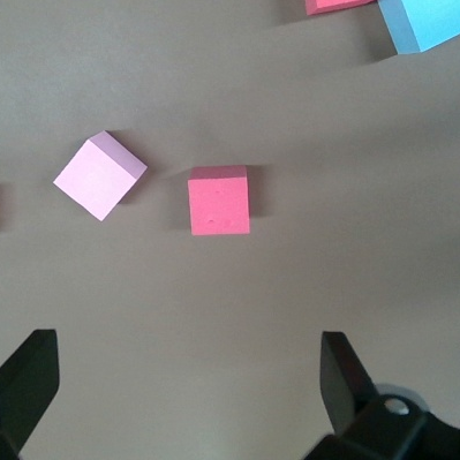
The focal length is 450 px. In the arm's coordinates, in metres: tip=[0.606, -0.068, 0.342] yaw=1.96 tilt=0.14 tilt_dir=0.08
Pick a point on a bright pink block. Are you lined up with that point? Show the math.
Bright pink block: at (217, 188)
Going straight down, the gripper lands at: (219, 185)
Offset right in the image ~ -0.002 m
Offset up in the image ~ -0.003 m
Image right, in the arm's axes = (cos(yaw), sin(yaw)) = (cos(1.96), sin(1.96)) = (-0.379, 0.925)
Image up, in the arm's axes = (-sin(yaw), cos(yaw)) = (-0.925, -0.379)
Move = offset right * image right + offset up * image up = -0.002 * (-0.379, 0.925) + (-0.003) * (-0.925, -0.379) = (0.004, -0.001) m
New position = tip + move = (0.606, -0.068) + (0.004, -0.001) = (0.610, -0.069) m
Length of the move = sqrt(0.004**2 + (-0.001)**2) = 0.004 m
Lined up (within 0.02 m)? 0.004 < 0.02, so yes
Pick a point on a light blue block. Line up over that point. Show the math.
Light blue block: at (437, 7)
Going straight down, the gripper lands at: (219, 185)
Offset right in the image ~ 0.197 m
Offset up in the image ~ 0.162 m
Image right, in the arm's axes = (cos(yaw), sin(yaw)) = (cos(1.96), sin(1.96)) = (-0.379, 0.925)
Image up, in the arm's axes = (-sin(yaw), cos(yaw)) = (-0.925, -0.379)
Move = offset right * image right + offset up * image up = 0.197 * (-0.379, 0.925) + 0.162 * (-0.925, -0.379) = (-0.225, 0.121) m
New position = tip + move = (0.606, -0.068) + (-0.225, 0.121) = (0.381, 0.053) m
Length of the move = sqrt((-0.225)**2 + 0.121**2) = 0.255 m
Already lined up (within 0.02 m)? 0.255 >= 0.02, so no
